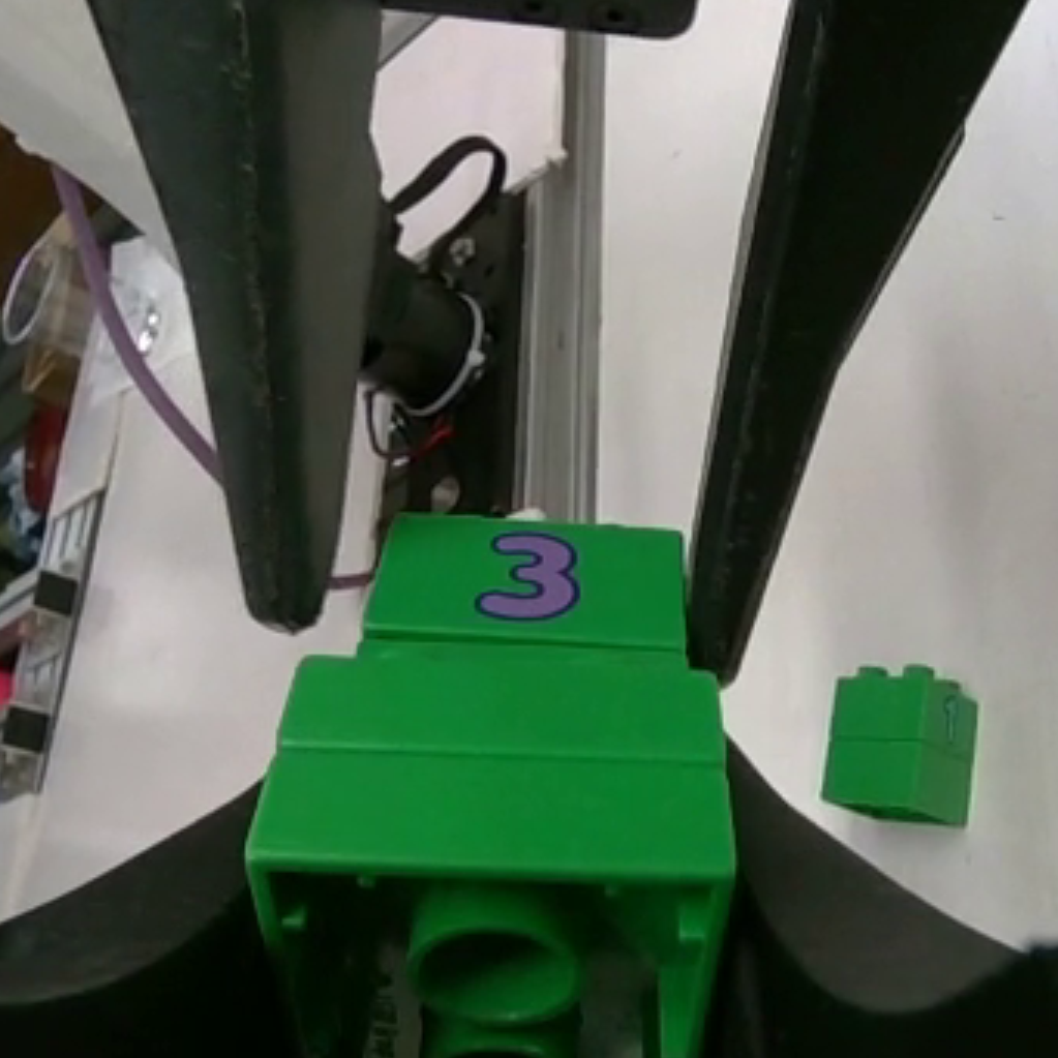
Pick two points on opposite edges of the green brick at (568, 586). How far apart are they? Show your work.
Physical size ~ 3.1 cm
Endpoints: (379, 577), (683, 592)
Size in pixels = sqrt((683 - 379)**2 + (592 - 577)**2) = 304 px
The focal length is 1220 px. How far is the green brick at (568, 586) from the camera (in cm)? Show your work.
Depth = focal length * physical size / size in pixels = 1220 * 3.1 / 304 = 12.4 cm
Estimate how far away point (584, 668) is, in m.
0.092
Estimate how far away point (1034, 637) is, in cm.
36.7
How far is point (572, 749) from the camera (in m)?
0.085
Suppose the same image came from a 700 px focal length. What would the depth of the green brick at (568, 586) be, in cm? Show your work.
Depth = focal length * physical size / size in pixels = 700 * 3.1 / 304 = 7.1 cm
